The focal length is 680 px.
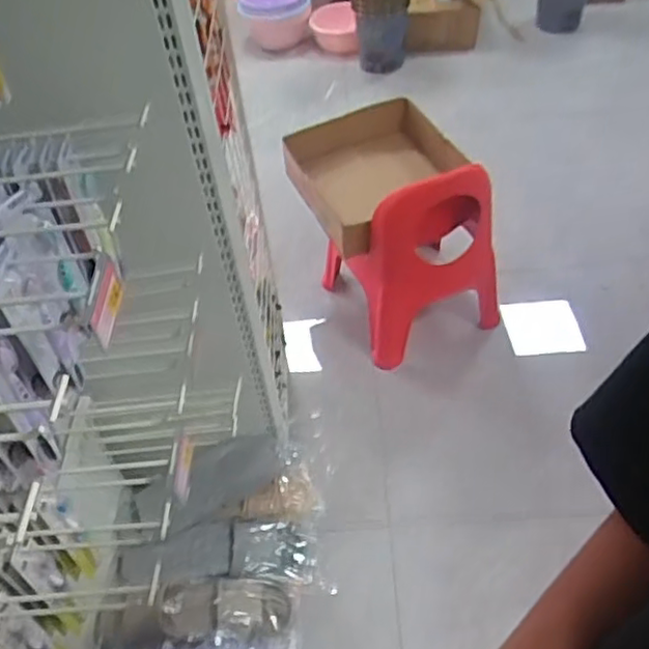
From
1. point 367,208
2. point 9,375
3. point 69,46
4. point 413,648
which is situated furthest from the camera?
point 367,208

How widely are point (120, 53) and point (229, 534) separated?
949 millimetres

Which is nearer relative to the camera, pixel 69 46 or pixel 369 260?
pixel 69 46

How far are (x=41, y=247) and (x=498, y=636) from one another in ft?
4.199

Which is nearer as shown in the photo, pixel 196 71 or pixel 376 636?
pixel 196 71

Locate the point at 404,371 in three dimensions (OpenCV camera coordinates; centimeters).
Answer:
(22.2, 13.0, 187.3)

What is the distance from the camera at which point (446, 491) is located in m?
1.631

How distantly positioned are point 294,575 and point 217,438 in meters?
0.377

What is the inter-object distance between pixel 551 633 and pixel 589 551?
60 mm

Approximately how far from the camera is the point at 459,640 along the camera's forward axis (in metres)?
1.498

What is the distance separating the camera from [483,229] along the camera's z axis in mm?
1795

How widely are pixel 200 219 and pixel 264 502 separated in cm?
67.0

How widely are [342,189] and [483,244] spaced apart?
1.369ft

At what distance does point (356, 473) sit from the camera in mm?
1636

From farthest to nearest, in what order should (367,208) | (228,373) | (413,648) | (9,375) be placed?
(367,208)
(413,648)
(228,373)
(9,375)

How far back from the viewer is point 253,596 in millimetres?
1306

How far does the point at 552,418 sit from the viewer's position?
1742mm

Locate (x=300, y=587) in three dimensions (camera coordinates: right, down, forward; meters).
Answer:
(-0.048, 0.522, 1.349)

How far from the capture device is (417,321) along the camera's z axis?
6.029ft

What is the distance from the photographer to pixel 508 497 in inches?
63.61

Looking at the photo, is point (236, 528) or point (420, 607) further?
point (420, 607)

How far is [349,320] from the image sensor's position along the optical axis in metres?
1.901

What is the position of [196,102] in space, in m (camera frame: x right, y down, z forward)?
(-0.170, -0.295, 0.900)
